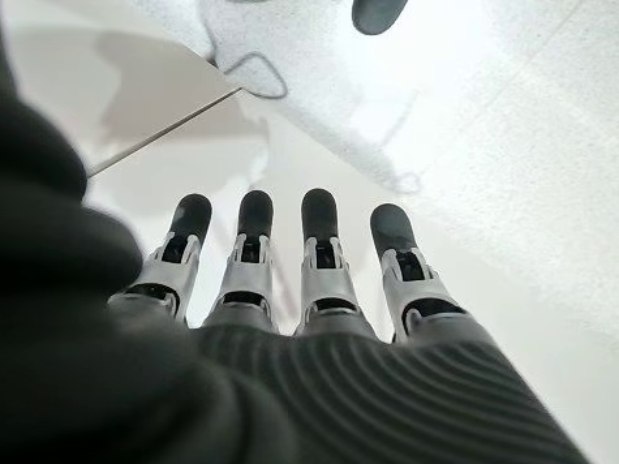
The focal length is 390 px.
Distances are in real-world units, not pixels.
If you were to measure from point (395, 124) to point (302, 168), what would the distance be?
213 mm

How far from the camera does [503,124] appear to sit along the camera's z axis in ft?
1.929

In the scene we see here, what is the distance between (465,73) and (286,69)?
0.813 ft

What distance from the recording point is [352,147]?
23.84 inches

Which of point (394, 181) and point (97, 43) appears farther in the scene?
point (394, 181)

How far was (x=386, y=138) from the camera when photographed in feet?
1.965

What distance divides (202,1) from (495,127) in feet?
1.490

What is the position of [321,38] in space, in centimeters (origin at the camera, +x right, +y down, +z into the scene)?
(1.7, -27.2, 53.5)

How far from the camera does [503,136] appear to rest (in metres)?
0.595

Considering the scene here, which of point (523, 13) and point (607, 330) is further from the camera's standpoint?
point (607, 330)

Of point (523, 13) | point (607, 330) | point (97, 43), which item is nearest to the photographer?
point (97, 43)

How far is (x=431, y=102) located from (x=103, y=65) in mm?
439

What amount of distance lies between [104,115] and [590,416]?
59.2 centimetres

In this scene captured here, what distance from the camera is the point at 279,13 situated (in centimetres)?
52.0

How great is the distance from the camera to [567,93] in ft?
1.859

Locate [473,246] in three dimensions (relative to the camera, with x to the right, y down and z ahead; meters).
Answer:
(0.264, 0.023, 0.677)

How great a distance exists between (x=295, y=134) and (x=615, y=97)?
0.436 meters

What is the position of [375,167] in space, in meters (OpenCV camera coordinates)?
(0.102, -0.102, 0.619)

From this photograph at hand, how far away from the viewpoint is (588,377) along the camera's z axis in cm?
53.8

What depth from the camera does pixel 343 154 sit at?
2.002 feet

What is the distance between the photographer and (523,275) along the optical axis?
0.697 m

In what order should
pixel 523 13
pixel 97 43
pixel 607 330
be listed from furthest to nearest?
pixel 607 330, pixel 523 13, pixel 97 43
